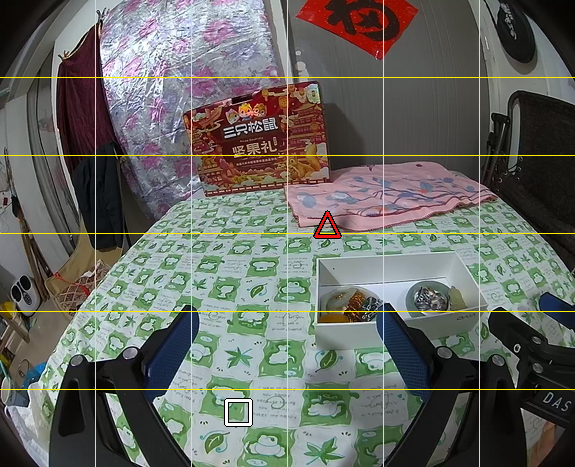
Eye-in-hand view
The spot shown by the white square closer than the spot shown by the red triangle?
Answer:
yes
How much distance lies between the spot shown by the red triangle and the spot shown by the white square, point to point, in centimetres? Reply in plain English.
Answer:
It's about 32.2 cm.
